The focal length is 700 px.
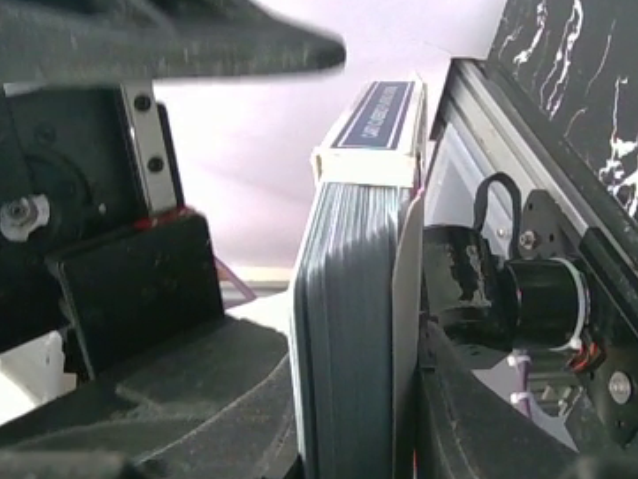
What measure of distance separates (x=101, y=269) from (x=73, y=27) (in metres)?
0.082

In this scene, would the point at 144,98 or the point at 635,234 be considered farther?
the point at 635,234

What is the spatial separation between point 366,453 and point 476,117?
0.602m

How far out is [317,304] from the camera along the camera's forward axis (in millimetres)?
81

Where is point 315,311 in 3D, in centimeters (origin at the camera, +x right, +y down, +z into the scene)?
(0.0, 0.8, 8.1)

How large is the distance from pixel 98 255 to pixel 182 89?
1.549 ft

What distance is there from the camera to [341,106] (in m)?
0.697

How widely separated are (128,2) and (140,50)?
0.027 metres

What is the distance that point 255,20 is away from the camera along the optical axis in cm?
17.0

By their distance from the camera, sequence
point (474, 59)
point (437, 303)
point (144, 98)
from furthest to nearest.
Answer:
point (474, 59) → point (437, 303) → point (144, 98)

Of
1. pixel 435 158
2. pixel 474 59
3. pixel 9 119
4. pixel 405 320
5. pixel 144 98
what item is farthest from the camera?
pixel 435 158

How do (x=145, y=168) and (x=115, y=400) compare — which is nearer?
(x=115, y=400)

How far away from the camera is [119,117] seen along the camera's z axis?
8.57 inches

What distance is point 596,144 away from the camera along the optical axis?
46.0 centimetres

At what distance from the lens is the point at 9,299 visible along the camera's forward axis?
0.207 m

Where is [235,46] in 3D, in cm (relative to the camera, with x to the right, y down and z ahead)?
(-1.8, -4.1, 15.1)

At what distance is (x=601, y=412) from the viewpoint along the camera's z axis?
0.441 m

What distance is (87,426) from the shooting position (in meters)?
0.193

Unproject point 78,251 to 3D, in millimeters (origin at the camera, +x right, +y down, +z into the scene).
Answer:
(-70, 4, 211)

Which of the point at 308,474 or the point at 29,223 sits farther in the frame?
the point at 29,223

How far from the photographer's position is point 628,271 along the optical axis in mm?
426

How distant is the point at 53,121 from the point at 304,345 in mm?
151

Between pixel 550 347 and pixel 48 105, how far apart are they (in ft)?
1.205
